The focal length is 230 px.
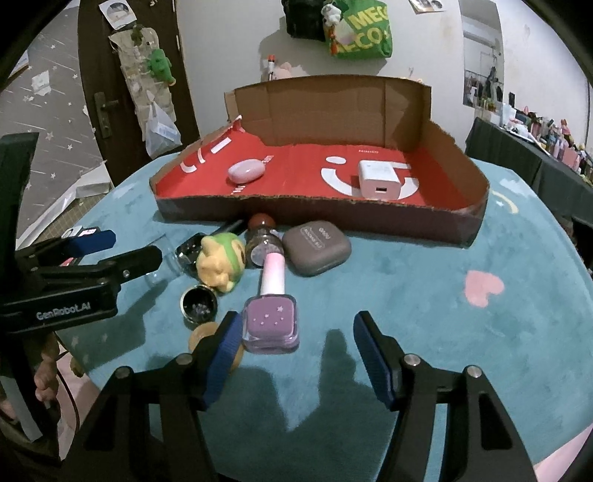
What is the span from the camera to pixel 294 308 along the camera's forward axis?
142mm

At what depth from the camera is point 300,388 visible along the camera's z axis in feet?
0.389

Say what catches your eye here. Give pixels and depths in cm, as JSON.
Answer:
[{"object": "purple bottle", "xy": [272, 321], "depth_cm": 13.4}, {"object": "cardboard tray", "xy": [371, 217], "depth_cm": 18.7}]

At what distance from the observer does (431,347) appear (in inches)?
4.86

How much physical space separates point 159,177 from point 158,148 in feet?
3.528

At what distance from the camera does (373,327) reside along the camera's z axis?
9.0 centimetres

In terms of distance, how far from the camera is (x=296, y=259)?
6.95 inches

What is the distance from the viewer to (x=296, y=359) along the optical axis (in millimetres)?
132

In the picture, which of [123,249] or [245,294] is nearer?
[245,294]

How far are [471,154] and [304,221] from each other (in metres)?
1.414

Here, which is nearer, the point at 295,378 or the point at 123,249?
the point at 295,378

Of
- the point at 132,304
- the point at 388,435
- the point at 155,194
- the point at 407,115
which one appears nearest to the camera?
the point at 388,435

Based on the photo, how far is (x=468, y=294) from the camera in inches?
5.75

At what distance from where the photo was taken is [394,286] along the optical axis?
0.163m

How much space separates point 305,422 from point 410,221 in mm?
173

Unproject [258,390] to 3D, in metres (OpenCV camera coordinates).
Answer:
(-0.023, 0.080, 0.119)

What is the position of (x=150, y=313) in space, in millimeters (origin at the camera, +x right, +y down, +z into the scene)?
(-129, 49, 164)

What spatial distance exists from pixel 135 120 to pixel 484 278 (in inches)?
58.15
